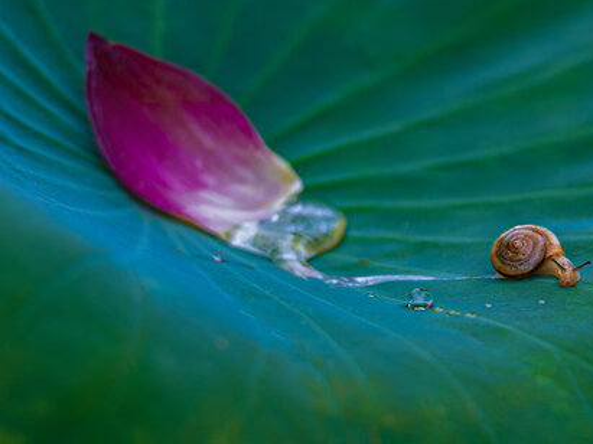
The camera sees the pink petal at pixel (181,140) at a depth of two hundred forty-seven millimetres.
